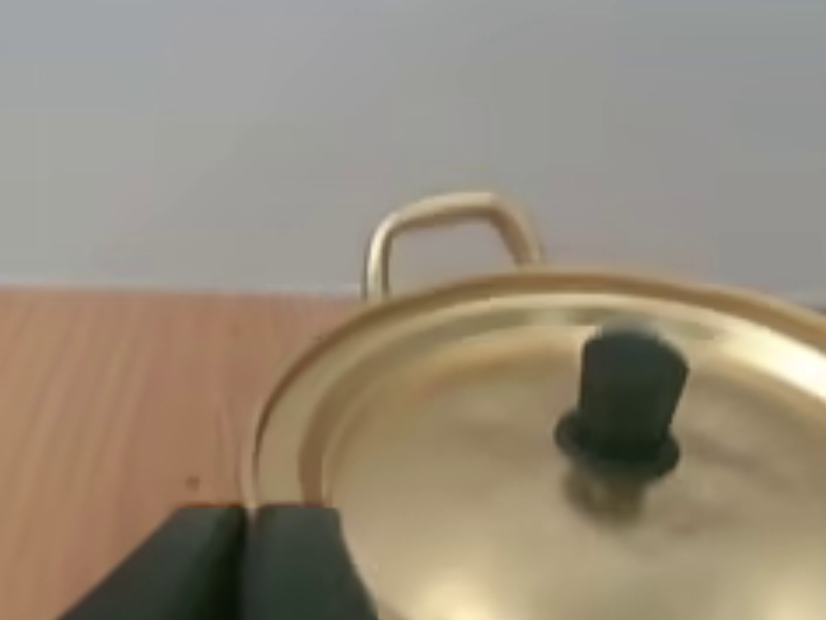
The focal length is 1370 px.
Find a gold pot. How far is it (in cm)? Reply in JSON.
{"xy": [684, 544], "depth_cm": 27.6}
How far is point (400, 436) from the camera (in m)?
0.314
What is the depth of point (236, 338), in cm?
48.2
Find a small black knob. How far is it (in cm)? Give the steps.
Location: (614, 429)
Edge pixels: (608, 470), (654, 334)
Apparent size = √((654 - 608)² + (470 - 334)²) = 144 px
Physical size ≈ 3.1 cm
Depth = focal length · physical size / apparent size = 1370 · 3.1 / 144 = 29.5 cm
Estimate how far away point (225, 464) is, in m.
0.416
